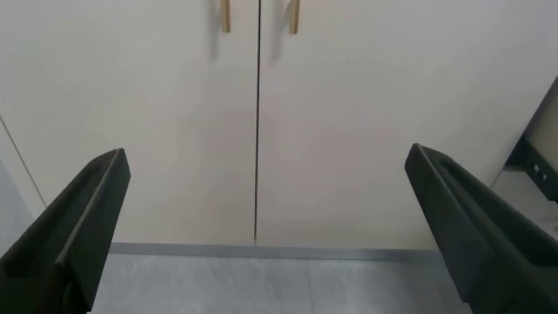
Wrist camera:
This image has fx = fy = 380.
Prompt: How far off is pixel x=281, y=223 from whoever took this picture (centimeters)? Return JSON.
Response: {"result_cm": 76.3}

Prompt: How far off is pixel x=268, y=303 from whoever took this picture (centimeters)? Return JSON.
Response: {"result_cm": 82.9}

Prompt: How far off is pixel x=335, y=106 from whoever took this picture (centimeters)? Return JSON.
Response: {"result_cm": 58.4}

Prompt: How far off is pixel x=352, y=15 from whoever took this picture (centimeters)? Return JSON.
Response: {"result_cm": 49.7}

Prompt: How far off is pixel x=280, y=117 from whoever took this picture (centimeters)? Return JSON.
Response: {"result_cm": 59.2}

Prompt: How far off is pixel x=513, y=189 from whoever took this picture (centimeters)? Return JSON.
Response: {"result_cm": 71.6}

